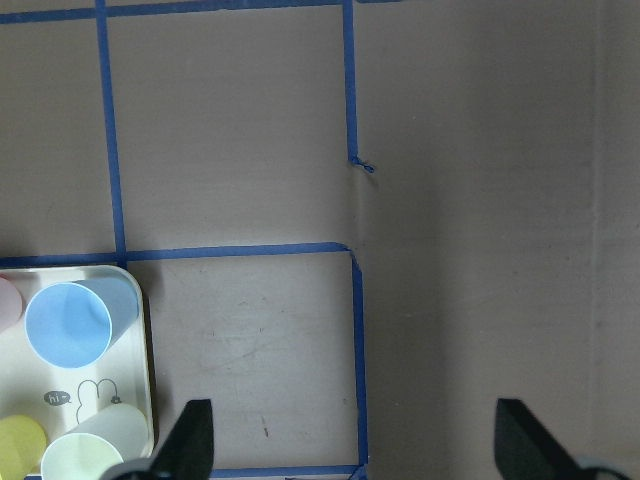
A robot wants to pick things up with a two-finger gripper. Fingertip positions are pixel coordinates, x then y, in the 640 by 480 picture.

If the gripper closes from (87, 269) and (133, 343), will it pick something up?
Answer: Yes

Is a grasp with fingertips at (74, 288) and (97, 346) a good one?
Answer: No

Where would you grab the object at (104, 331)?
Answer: [[61, 274], [109, 359]]

